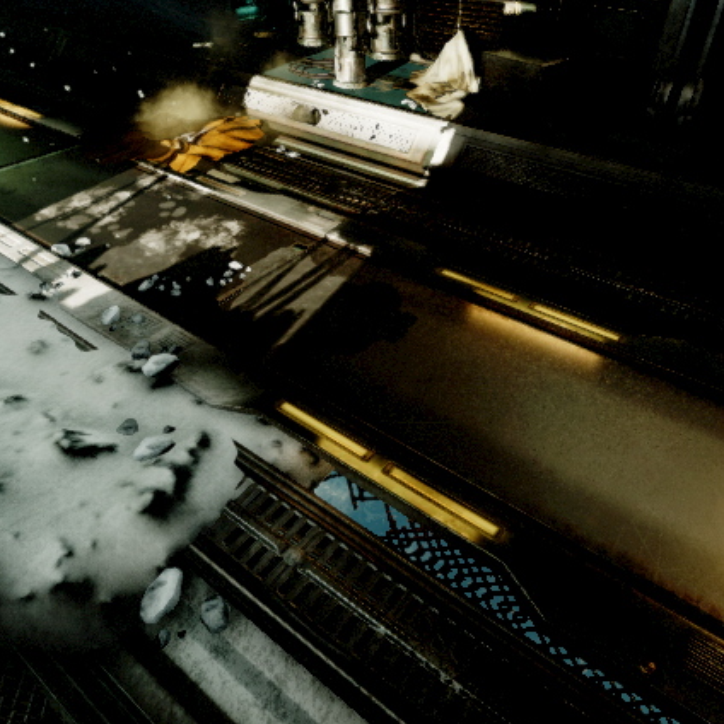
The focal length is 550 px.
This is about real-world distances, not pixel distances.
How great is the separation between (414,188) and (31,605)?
443 cm

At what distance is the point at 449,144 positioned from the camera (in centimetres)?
539

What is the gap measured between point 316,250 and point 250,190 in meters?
1.26

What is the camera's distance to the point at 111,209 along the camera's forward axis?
5117mm

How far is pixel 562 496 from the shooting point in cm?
269

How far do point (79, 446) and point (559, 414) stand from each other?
250 centimetres

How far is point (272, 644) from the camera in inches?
89.5

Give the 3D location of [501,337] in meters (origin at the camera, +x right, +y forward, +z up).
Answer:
(0.94, 3.60, 0.18)

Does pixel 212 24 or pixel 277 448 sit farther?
pixel 212 24

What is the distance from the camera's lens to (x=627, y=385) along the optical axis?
127 inches

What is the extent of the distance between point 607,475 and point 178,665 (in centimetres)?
212

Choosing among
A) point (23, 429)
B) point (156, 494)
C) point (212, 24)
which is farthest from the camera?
point (212, 24)

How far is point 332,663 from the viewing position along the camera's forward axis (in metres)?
2.17

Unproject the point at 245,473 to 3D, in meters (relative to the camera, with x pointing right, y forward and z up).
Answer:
(-0.58, 2.86, -0.56)

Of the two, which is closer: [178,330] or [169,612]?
[169,612]

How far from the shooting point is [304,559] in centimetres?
251

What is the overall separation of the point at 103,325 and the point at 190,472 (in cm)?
153

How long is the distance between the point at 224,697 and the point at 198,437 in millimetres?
1218

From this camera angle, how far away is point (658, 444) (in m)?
2.89

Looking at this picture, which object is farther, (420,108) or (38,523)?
(420,108)

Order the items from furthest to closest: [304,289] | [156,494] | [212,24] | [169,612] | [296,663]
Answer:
[212,24] > [304,289] > [156,494] > [169,612] > [296,663]

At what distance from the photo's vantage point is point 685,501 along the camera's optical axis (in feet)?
8.64

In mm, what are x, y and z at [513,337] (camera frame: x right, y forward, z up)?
(1025, 3598, 176)
